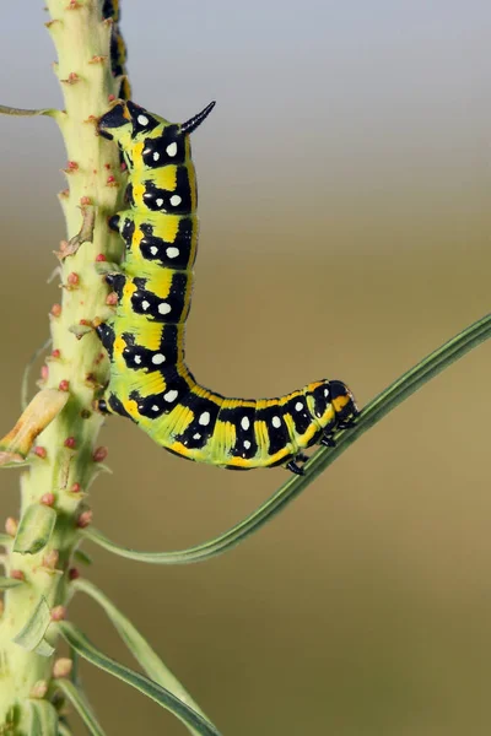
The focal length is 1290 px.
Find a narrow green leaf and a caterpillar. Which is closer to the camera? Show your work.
Narrow green leaf: at (139, 647), depth ≈ 18.7 cm
Caterpillar: at (166, 314), depth ≈ 20.8 cm
Depths: 18.7 < 20.8
Closer to the camera: narrow green leaf
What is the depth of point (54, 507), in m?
0.181
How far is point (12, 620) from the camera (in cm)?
18.2
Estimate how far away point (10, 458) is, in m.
0.172
